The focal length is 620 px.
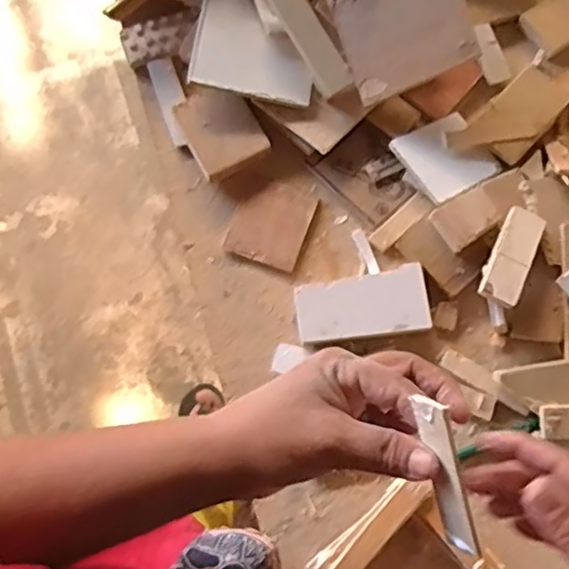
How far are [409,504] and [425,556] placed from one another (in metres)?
0.049

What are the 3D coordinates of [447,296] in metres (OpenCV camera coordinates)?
(0.129, 0.010, 0.494)

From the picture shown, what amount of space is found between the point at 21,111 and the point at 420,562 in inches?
56.47

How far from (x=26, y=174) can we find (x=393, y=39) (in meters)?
1.196

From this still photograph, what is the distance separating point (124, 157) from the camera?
4.823 ft

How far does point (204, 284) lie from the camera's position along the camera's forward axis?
0.511m

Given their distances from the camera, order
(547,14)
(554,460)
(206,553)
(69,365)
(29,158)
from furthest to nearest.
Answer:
(29,158), (69,365), (547,14), (206,553), (554,460)

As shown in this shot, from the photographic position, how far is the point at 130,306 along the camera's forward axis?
4.485ft

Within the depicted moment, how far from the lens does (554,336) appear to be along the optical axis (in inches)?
19.06

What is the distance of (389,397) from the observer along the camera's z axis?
0.326 meters

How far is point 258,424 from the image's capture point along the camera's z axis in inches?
12.74

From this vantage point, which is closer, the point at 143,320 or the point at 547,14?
the point at 547,14

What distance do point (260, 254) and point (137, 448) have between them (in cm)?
21.8

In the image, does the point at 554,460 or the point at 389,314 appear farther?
the point at 389,314

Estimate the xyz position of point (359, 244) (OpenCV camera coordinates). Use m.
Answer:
(0.062, -0.033, 0.516)

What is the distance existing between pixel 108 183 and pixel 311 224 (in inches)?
41.31

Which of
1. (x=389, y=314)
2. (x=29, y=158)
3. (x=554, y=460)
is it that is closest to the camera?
(x=554, y=460)

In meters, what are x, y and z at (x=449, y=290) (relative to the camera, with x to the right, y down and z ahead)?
(0.131, 0.004, 0.494)

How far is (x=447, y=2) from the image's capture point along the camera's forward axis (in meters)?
0.486

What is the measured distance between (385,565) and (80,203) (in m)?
1.191

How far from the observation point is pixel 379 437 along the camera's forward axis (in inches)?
12.57

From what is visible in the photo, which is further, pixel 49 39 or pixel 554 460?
pixel 49 39

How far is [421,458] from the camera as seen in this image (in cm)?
31.4
